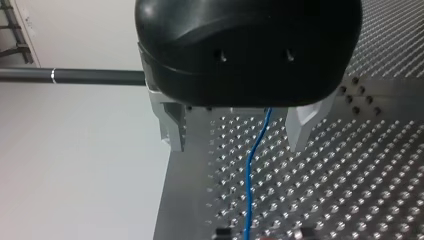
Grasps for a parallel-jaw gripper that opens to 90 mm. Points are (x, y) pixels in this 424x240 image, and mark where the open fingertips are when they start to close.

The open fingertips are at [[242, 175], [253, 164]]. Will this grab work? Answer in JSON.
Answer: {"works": false, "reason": "slips"}

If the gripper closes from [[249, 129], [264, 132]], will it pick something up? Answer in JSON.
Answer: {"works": false, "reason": "off_balance"}

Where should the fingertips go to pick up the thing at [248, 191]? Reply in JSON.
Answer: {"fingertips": [[237, 163], [260, 167]]}

